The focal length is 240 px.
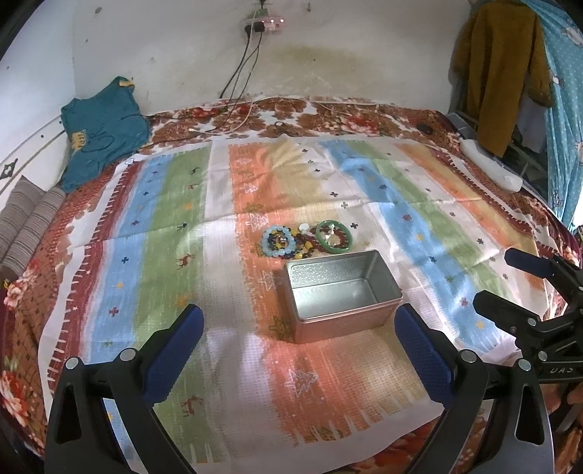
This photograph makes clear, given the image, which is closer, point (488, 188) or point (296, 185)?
point (296, 185)

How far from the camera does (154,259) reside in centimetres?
37.2

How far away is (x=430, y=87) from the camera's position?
99.5cm

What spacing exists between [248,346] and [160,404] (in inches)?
5.73

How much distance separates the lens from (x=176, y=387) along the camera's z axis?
0.723ft

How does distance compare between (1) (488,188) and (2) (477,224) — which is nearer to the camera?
(2) (477,224)

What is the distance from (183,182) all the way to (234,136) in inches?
12.57

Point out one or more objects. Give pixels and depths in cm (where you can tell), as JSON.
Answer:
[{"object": "brown floral blanket", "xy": [371, 116], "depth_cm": 96.6}, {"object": "green bangle", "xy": [333, 236]}, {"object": "teal garment", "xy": [105, 131]}, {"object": "bed", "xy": [36, 280]}, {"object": "open metal tin", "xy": [343, 295], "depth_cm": 34.5}, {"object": "striped cushion", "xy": [21, 217]}]

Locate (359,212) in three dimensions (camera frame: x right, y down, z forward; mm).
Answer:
(146, -52, 490)

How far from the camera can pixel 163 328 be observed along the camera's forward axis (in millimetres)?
280

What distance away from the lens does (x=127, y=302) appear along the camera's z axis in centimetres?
30.2

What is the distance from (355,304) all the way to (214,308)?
20.7cm

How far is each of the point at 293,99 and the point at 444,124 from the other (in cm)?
83.4

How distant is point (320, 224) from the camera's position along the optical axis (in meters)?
0.45

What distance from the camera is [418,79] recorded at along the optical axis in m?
0.96

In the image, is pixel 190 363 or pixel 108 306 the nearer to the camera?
pixel 190 363

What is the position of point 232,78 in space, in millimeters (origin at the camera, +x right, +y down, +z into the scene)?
(-276, -726, 872)

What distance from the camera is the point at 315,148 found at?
728 millimetres
